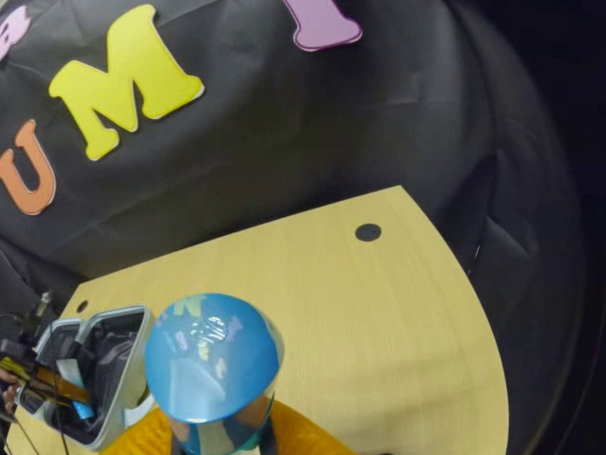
Input: Depth to the surface at (436,189), please. Give it in inches. Tell me briefly.
Output: 32.6 in, roughly.
Input: Not the pixel distance, the real one: how far is the blue-capped bottle @ (210,375) from the wooden table @ (371,346)? Give it in inches. Tell me briefly.
Output: The distance is about 15.8 in.
Input: How far is the blue-capped bottle @ (210,375) from where the picture was taken? Give it in inches. Tell me briefly.
Output: Its depth is about 2.4 in.
Input: How far is it from the surface at (117,80) over to the surface at (391,417)? Give it in inches. Tell me briefly.
Output: Somewhere around 34.6 in.
Input: What's the as-the-crow-flies distance from the surface at (436,189) to the surface at (399,331)? Give it in inches. Tell me briefly.
Output: Around 22.0 in.
